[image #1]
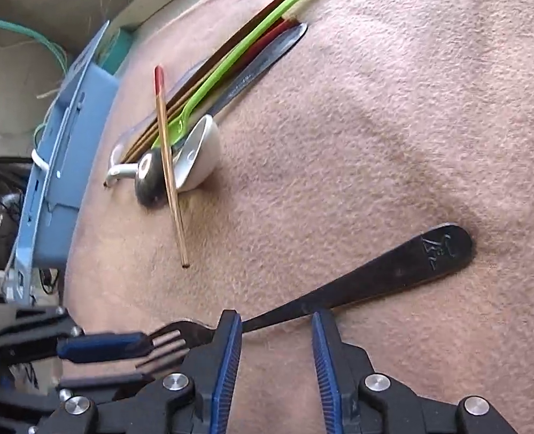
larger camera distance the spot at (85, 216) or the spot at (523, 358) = spot at (85, 216)
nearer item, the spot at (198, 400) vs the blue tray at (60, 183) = spot at (198, 400)
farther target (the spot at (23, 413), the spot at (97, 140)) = spot at (97, 140)
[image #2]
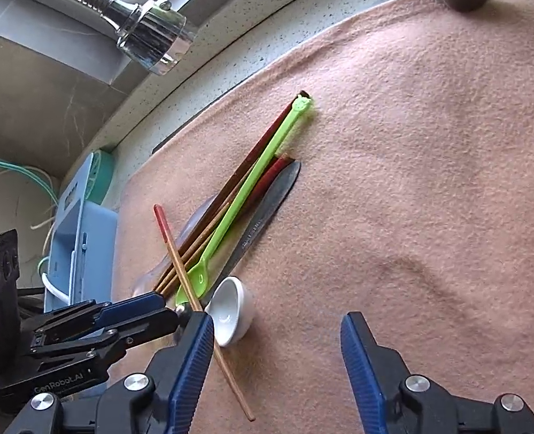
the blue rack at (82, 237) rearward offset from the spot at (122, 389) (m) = 0.277
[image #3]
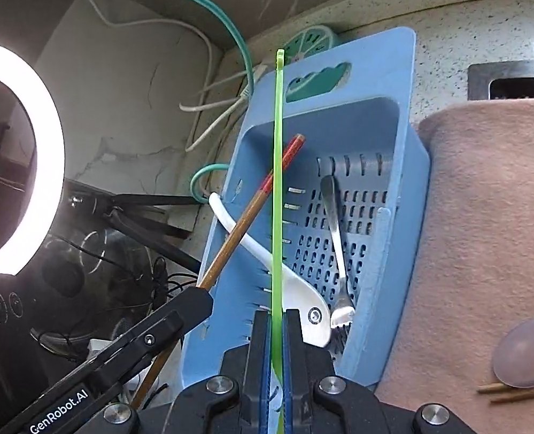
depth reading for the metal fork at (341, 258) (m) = 0.271
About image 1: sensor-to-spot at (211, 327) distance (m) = 0.158
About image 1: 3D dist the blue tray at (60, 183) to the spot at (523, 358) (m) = 0.399
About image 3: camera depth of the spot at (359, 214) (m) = 0.275
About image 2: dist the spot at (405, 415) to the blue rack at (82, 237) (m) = 0.380
